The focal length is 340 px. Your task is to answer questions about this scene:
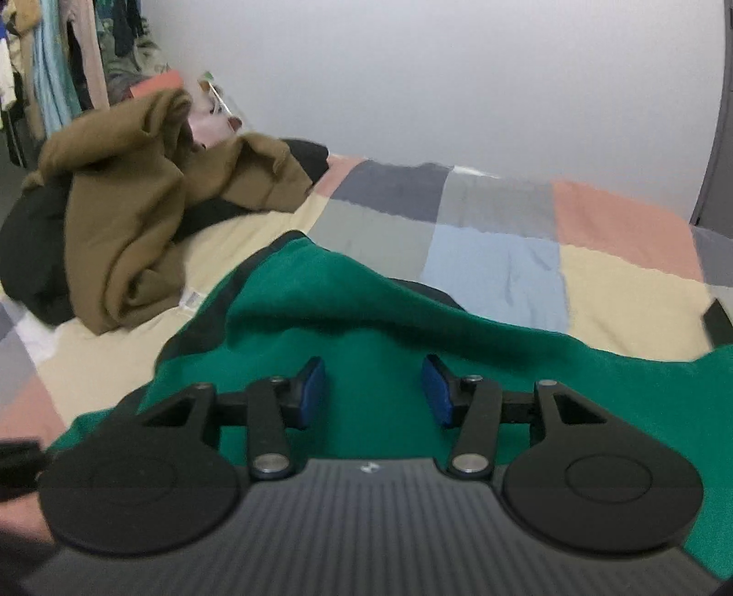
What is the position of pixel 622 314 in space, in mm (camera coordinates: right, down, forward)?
(274, 29, 296)

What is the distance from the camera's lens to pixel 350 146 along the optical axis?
159.4cm

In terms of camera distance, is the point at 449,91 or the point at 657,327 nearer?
the point at 657,327

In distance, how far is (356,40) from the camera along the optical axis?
48.65 inches

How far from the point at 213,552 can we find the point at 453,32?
5.213ft

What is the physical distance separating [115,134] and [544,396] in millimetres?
544

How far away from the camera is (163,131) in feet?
1.27

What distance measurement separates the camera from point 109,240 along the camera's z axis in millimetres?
343

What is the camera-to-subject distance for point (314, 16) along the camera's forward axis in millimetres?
1191

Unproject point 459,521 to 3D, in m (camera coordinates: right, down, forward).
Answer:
(0.014, 0.037, 0.044)

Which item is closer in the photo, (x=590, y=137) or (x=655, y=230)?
(x=655, y=230)

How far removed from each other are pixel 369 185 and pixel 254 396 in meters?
0.48

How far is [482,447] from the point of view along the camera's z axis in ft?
0.20

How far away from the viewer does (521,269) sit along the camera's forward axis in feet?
1.18

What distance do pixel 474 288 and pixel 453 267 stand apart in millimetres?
41

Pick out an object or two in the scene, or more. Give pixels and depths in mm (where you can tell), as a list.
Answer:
- crumpled brown garment (128, 220): 361 mm
- green garment (412, 349)
- quilt (504, 257): 379 mm

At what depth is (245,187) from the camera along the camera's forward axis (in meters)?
0.50

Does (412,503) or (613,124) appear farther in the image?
(613,124)
